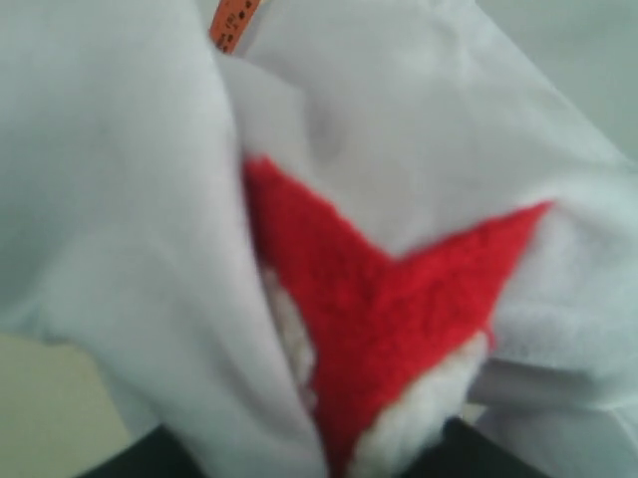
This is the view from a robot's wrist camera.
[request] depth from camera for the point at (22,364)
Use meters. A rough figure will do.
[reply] Looks like 0.47 meters.
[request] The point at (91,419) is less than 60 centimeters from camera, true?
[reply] Yes.
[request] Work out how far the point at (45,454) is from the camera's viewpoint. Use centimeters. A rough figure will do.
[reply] Its depth is about 43 centimeters.
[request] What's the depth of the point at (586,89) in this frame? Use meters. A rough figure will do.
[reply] It's 0.35 meters away.
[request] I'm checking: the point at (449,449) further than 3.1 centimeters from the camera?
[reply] Yes.
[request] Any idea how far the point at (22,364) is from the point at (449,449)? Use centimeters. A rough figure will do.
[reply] My estimate is 51 centimeters.
